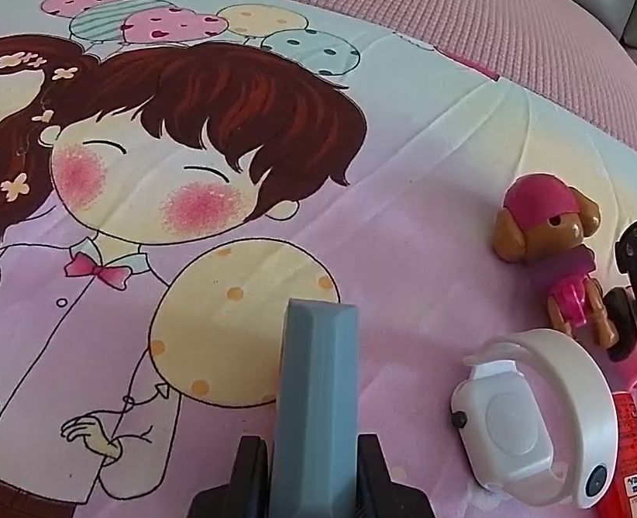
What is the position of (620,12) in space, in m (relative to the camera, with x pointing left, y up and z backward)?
(-0.566, 0.493, -0.682)

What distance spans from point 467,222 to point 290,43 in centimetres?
15.3

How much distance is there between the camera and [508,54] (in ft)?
1.18

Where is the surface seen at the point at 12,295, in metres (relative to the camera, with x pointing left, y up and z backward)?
(0.106, -0.009, -0.141)

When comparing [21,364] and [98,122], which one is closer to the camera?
[21,364]

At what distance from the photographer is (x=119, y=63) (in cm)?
22.0

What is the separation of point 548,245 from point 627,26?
85.9 centimetres

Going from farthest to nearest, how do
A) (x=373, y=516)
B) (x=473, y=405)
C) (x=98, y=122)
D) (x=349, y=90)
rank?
(x=349, y=90) > (x=98, y=122) > (x=473, y=405) > (x=373, y=516)

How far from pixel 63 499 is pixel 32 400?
33 mm

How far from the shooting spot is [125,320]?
145 millimetres

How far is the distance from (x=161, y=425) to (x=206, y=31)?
0.741ft

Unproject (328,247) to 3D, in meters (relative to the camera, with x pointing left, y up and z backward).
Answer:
(-0.004, 0.004, -0.176)

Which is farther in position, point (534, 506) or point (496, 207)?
point (496, 207)

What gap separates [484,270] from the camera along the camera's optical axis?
0.18 metres

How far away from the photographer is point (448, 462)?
0.14 m

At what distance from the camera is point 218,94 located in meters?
0.22

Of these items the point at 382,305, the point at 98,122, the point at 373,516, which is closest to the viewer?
the point at 373,516

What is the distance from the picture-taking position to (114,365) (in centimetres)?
13.5

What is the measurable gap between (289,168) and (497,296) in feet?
0.32

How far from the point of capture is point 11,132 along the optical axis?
0.588ft

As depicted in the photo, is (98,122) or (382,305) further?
(98,122)

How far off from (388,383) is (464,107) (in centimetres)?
18.2

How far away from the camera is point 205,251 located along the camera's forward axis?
0.546 ft
